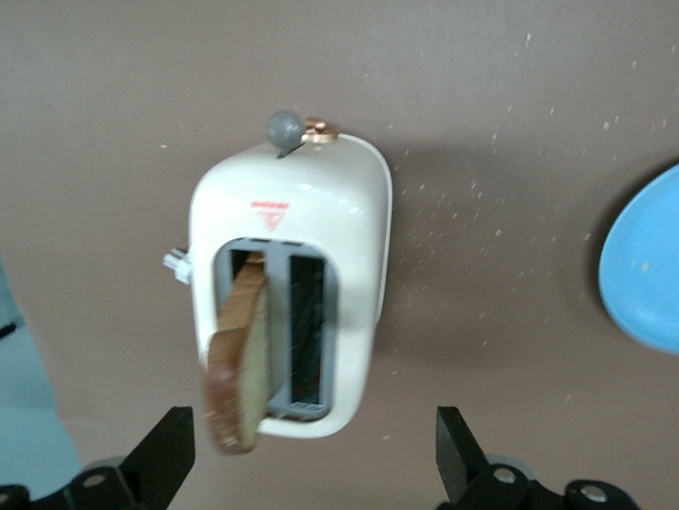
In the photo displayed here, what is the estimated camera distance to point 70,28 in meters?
0.395

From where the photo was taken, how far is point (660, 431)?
458 mm

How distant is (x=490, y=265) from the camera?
1.372ft

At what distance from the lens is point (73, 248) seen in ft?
1.600

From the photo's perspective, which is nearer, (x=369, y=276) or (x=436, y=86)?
(x=369, y=276)

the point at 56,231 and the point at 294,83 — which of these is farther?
the point at 56,231

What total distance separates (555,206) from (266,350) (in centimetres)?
29.7

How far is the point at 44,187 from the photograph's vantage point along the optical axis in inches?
18.24

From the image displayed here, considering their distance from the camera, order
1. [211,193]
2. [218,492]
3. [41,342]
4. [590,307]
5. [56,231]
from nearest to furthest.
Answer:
[211,193] < [590,307] < [56,231] < [41,342] < [218,492]

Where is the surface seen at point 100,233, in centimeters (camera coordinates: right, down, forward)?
(-27.6, -2.5, 47.4)

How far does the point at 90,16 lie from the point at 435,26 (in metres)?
0.319

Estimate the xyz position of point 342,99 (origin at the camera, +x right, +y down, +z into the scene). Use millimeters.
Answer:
(3, -144, 382)

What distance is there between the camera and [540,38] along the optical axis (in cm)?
34.1

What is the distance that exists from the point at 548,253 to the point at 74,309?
0.562 metres

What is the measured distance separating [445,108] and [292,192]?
19.6cm

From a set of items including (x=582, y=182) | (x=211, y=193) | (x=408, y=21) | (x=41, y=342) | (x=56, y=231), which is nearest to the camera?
(x=211, y=193)

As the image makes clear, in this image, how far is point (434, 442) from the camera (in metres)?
0.513

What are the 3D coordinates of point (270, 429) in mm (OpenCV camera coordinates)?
(-55, 140, 326)

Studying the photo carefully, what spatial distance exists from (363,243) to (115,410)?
20.30 inches

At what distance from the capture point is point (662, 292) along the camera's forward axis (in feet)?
1.294

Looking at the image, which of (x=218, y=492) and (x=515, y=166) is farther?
(x=218, y=492)

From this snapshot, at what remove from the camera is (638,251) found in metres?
0.384

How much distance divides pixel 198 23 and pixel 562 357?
49.8cm
